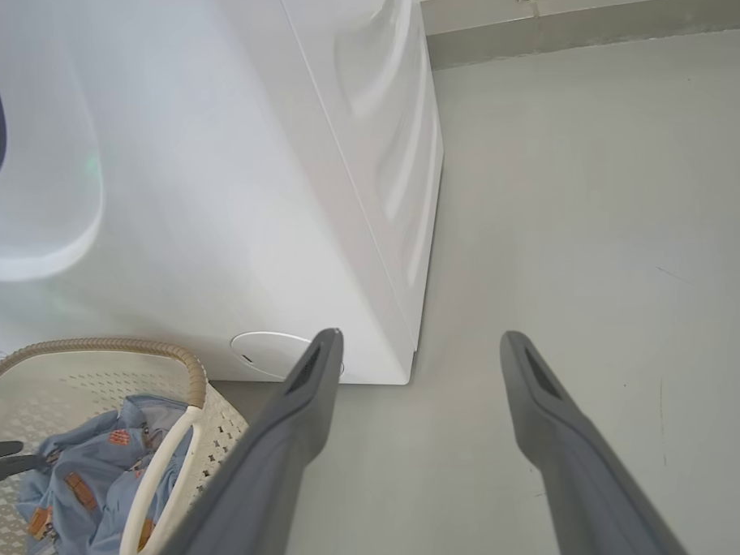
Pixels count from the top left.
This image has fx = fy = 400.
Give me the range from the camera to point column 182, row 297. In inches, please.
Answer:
12.9 in or so.
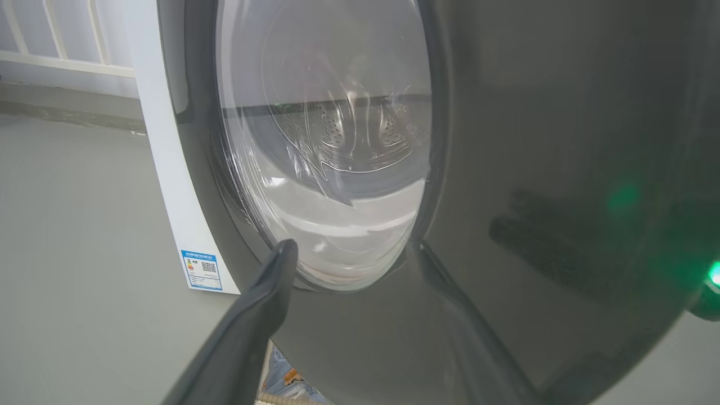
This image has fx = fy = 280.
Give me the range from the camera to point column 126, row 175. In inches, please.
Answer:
35.3 in or so.
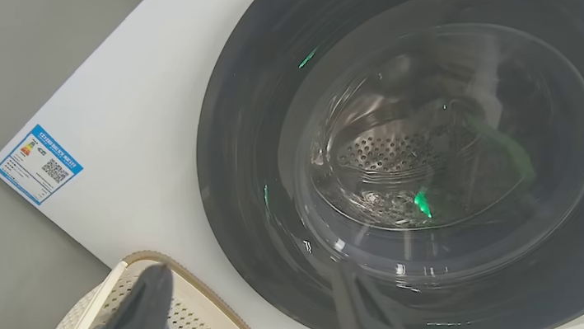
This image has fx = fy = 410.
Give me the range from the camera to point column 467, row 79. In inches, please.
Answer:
16.1 in or so.
